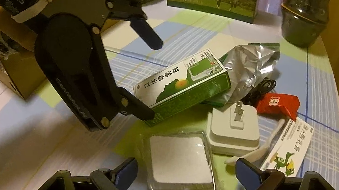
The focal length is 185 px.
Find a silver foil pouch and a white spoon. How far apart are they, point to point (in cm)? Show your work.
Silver foil pouch: pixel (251, 67), depth ≈ 26.4 cm
White spoon: pixel (258, 151), depth ≈ 18.9 cm
Difference across the image ≈ 11.6 cm
Depth difference = 26.4 - 18.9 = 7.5 cm
Straight-line distance = sqrt(difference across the image^2 + depth difference^2) = sqrt(11.6^2 + 7.5^2) = 13.8 cm
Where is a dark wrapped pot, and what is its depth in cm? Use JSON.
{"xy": [305, 13], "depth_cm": 30.6}
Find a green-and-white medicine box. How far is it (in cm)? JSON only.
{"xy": [182, 87], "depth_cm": 20.9}
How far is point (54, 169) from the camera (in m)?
0.185
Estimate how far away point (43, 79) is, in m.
0.288
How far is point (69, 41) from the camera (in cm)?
9.4
